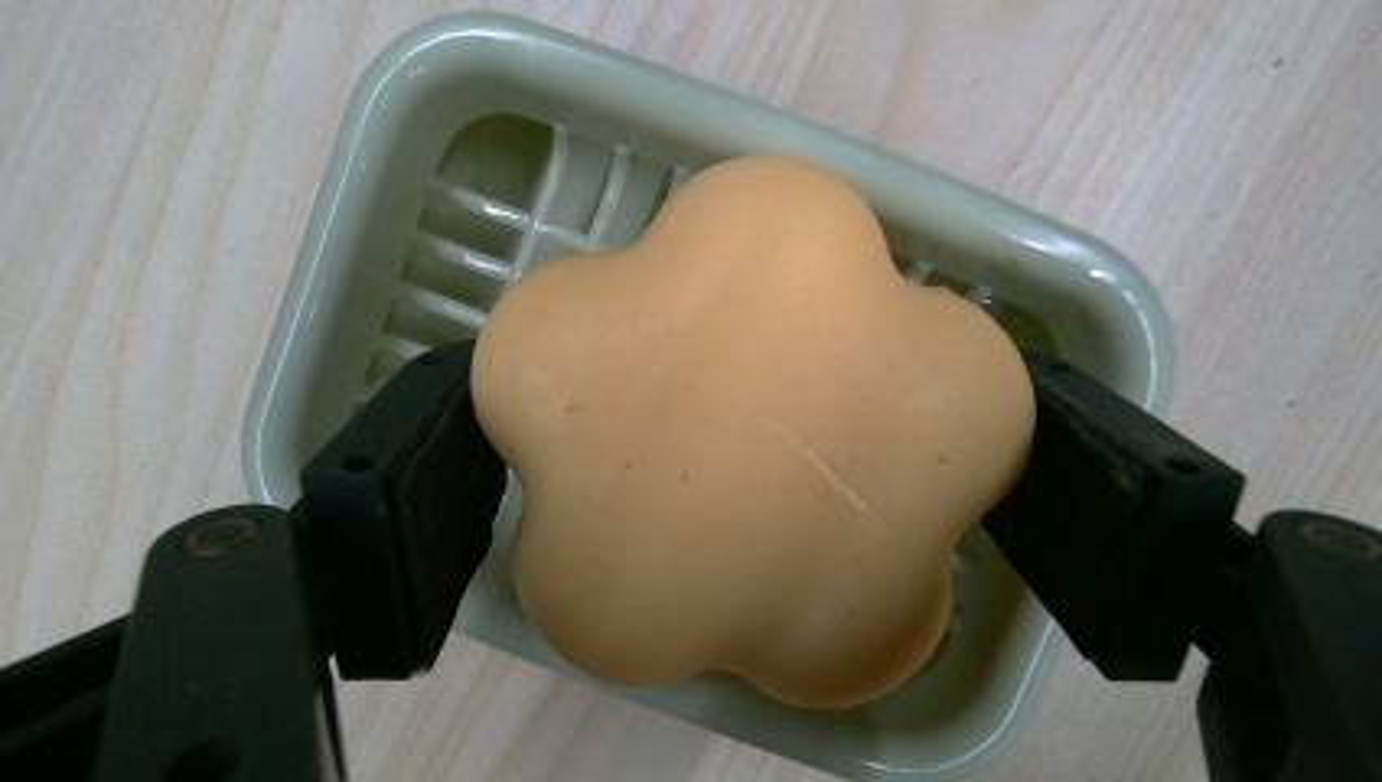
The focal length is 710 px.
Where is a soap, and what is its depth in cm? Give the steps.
Pixel: (754, 412)
Edge pixels: (555, 649), (902, 278)
Span in pixels = √((902 - 555)² + (649 - 278)²) = 508 px
Physical span ≈ 5.6 cm
Depth = focal length × physical span / span in pixels = 710 × 5.6 / 508 = 7.8 cm
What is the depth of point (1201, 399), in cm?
13.2
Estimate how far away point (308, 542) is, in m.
0.07
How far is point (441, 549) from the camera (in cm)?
7.7
